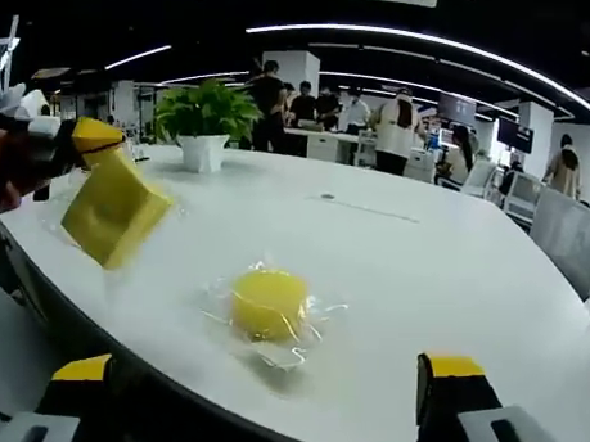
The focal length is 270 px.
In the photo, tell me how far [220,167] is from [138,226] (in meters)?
0.79

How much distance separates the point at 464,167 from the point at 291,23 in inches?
131.17

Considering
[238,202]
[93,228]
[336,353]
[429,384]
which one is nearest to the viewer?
[429,384]

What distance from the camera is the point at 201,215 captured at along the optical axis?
0.53 meters

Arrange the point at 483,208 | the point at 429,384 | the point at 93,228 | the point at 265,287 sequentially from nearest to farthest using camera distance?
1. the point at 429,384
2. the point at 93,228
3. the point at 265,287
4. the point at 483,208

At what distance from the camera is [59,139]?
0.539ft

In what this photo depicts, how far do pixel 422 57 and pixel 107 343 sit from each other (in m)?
6.00

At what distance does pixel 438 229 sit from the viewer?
1.917ft

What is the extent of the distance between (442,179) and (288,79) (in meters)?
4.20

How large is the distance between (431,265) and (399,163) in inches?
98.60

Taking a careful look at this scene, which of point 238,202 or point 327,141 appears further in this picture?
point 327,141

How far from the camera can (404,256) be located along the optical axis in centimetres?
43.9

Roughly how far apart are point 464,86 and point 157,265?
7272 mm

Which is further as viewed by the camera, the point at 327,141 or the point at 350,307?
the point at 327,141

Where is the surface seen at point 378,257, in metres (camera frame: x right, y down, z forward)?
(0.138, 0.058, 0.430)

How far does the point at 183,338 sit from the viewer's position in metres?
0.23

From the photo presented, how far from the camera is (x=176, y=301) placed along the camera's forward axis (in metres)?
0.28

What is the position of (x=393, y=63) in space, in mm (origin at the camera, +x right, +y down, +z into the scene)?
(2331, -3611, 5161)

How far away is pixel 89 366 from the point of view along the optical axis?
7.2 centimetres

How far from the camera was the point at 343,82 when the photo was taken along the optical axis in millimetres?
5904

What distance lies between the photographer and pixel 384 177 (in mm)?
1059

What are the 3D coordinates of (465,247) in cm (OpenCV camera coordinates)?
(37.4, 4.9, 50.3)

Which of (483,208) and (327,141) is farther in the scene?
(327,141)
